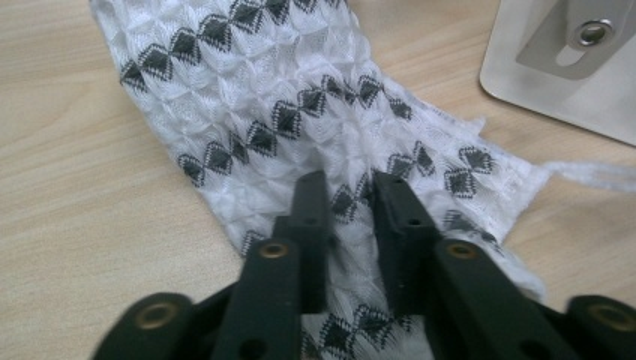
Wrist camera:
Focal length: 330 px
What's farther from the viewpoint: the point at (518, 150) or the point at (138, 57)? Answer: the point at (518, 150)
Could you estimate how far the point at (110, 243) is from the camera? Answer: approx. 0.112 meters
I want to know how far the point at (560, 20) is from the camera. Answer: approx. 0.102 meters
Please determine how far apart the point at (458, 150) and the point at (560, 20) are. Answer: approx. 0.051 meters
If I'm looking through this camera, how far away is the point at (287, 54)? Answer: approx. 0.095 meters
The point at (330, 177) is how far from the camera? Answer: approx. 0.093 meters
